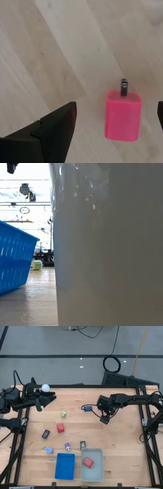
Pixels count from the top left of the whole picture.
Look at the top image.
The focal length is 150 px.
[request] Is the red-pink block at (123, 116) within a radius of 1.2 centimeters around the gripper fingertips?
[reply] no
